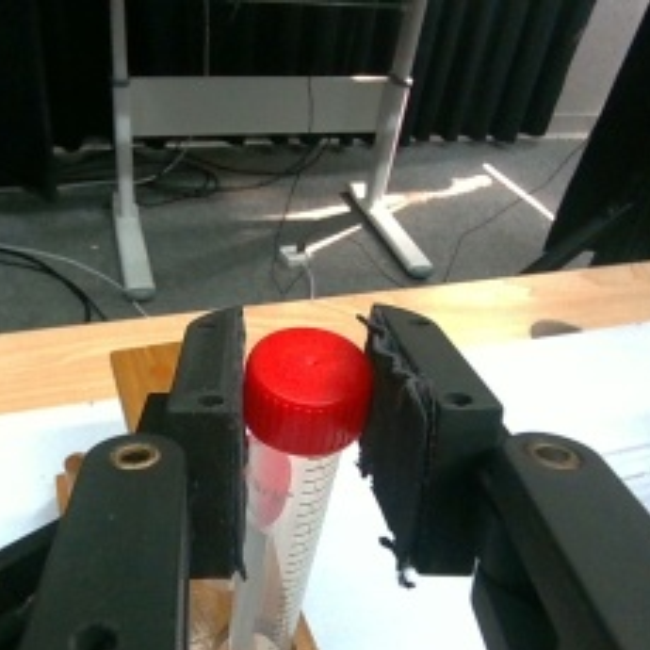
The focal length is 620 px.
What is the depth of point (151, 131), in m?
1.62
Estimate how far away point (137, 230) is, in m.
1.64
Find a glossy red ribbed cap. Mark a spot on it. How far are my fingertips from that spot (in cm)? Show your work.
Where the fingertips would meet: pixel (301, 381), depth ≈ 11.4 cm
Glossy red ribbed cap: pixel (309, 382), depth ≈ 8.9 cm
Forward = object depth − fingertip depth = 8.9 − 11.4 = -2.5 cm
Right of the fingertips ≈ -0.1 cm
Down from the fingertips ≈ -0.1 cm
Distance = √(forward² + right² + down²) = √((-2.5)² + (-0.1)² + (-0.1)²) = 2.5 cm
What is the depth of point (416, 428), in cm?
7.7
